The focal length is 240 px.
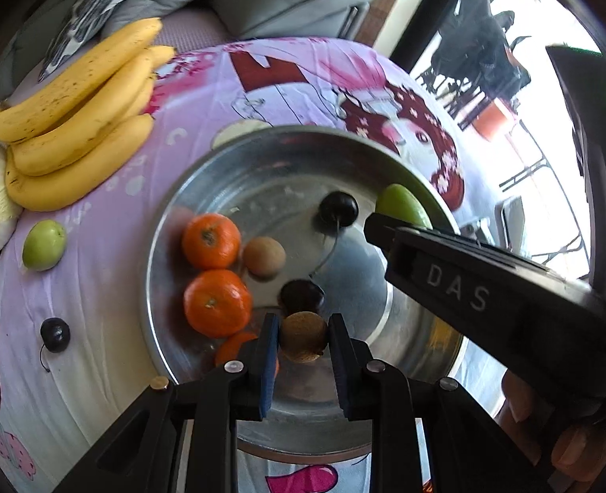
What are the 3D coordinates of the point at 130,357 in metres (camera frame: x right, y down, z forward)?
(-0.117, 0.074, 0.122)

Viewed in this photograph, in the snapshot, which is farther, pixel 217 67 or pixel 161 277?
pixel 217 67

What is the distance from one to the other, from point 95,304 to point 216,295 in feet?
0.351

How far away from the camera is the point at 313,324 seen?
0.108 metres

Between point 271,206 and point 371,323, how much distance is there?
0.114 m

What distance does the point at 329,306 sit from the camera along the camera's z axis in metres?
0.167

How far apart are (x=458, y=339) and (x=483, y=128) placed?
64.85 inches

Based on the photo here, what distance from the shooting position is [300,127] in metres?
0.171

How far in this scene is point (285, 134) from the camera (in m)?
0.168

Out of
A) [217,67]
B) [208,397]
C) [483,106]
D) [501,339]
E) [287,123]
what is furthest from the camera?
[483,106]

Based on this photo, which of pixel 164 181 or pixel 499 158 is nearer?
pixel 164 181

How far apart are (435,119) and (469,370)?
0.311 meters

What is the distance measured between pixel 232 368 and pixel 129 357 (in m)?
0.109

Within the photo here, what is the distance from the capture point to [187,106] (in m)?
0.199

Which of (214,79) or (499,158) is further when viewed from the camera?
(499,158)

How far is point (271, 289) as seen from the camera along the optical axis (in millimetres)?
162

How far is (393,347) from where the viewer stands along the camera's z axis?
165 millimetres

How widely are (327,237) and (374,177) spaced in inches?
2.66

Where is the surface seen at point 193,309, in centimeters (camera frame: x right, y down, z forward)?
(-5.9, 3.3, 11.9)

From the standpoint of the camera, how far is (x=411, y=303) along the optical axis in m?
0.178

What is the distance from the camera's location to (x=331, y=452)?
10.5 cm

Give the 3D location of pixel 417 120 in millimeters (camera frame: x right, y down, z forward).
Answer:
(144, -161, 254)

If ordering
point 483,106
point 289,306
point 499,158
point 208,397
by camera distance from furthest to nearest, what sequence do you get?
point 499,158
point 483,106
point 289,306
point 208,397
